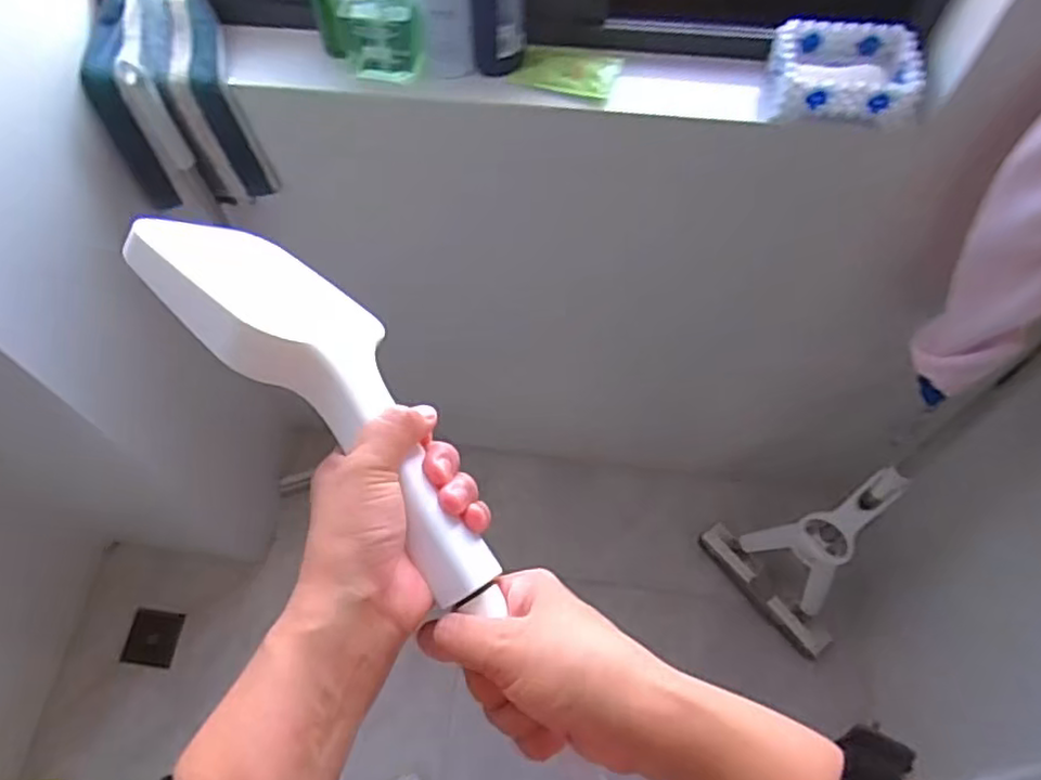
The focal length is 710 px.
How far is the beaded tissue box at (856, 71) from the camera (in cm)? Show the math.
Edges: (767, 67), (926, 75)
Actual size ~ 14.8 cm
Size in pixels = sqrt((926 - 767)**2 + (75 - 67)**2) = 159 px
Distance = focal length * actual size / size in pixels = 710 * 14.8 / 159 = 66.1 cm
